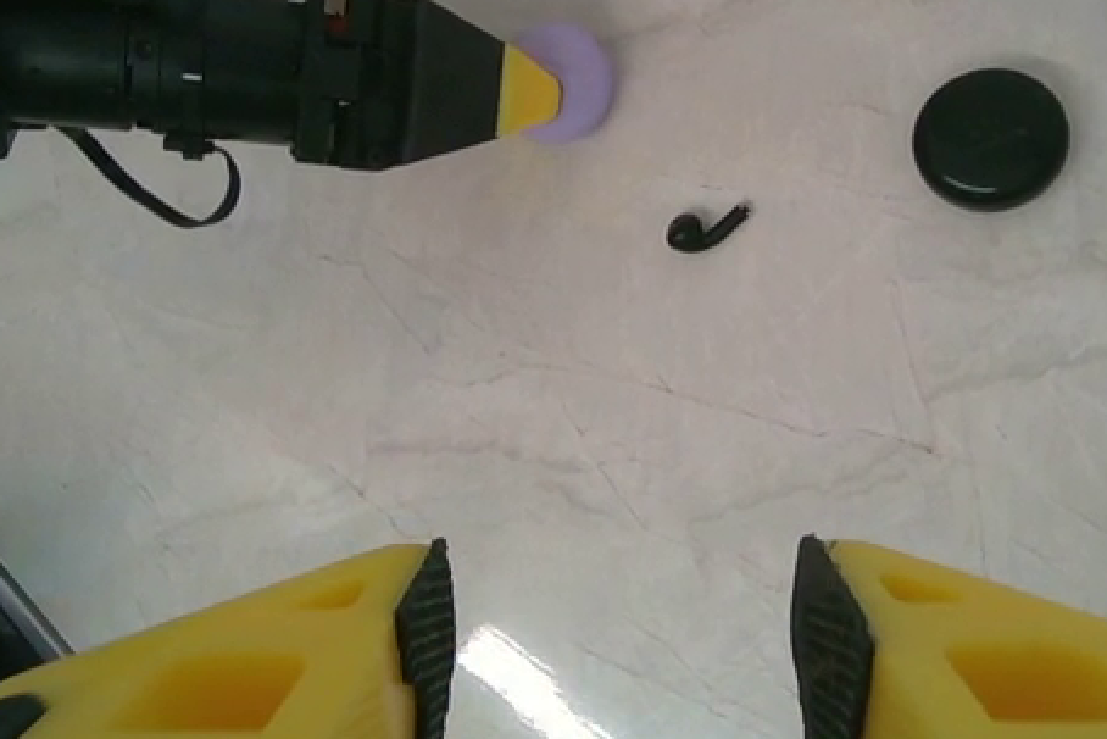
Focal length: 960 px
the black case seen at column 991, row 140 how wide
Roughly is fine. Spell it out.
Two inches.
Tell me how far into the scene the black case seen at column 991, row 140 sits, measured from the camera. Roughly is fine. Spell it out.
Twelve inches.
